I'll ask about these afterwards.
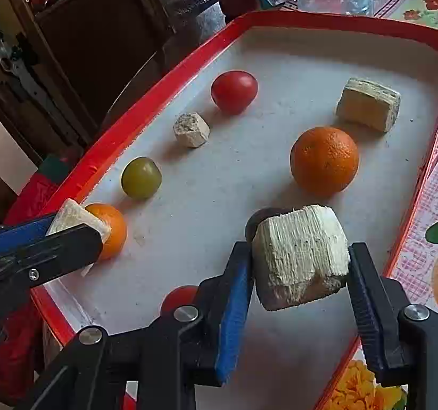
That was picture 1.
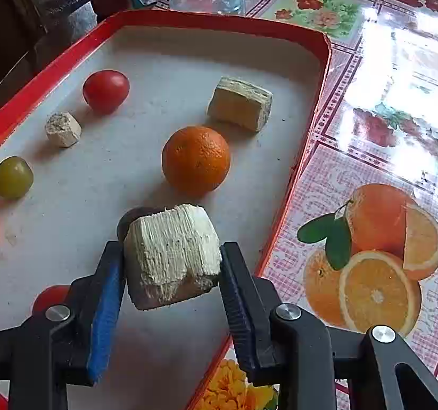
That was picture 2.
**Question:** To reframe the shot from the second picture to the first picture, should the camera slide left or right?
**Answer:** Left.

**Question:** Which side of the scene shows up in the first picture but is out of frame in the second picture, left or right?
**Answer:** Left.

